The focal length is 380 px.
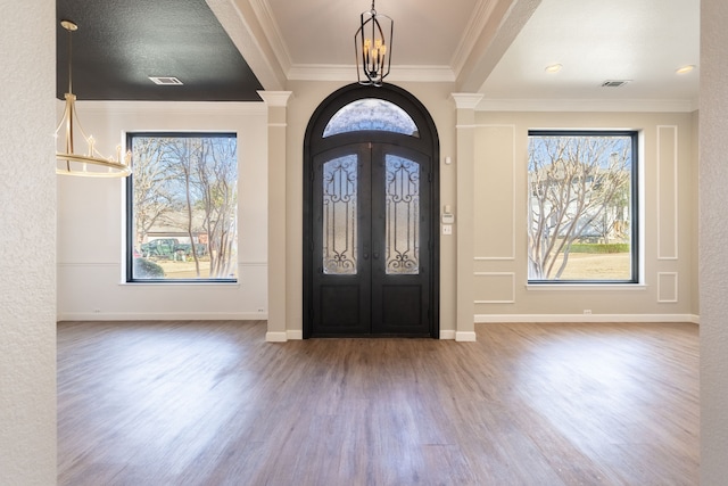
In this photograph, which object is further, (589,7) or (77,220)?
(77,220)

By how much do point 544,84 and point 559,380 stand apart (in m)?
3.79

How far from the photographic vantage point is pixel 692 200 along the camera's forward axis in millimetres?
5570

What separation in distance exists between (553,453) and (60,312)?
21.8 feet

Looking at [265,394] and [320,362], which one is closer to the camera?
[265,394]

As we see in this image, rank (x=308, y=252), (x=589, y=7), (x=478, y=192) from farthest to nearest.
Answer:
(x=478, y=192) → (x=308, y=252) → (x=589, y=7)

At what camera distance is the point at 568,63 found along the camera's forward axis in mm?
4414

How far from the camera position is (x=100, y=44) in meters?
3.83

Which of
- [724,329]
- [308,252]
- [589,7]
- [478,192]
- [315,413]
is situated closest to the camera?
[724,329]

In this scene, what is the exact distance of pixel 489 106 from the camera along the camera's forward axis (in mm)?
5535

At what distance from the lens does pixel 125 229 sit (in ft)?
18.8

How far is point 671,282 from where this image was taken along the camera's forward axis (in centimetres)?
563

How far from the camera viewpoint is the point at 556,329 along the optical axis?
16.9 ft

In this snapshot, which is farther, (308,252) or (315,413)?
(308,252)

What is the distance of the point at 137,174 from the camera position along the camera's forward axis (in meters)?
5.77

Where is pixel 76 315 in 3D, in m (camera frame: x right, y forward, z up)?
(-4.32, 5.65, -1.10)

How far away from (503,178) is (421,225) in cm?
174

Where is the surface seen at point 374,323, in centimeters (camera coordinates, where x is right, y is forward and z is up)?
(14, 471, -101)

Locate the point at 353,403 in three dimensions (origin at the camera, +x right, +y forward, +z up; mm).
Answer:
(-81, 2818, -1204)

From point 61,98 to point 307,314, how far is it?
4.69 meters

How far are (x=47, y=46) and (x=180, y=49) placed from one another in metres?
3.45

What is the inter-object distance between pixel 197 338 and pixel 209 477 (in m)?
3.01

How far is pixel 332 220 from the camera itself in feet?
15.5
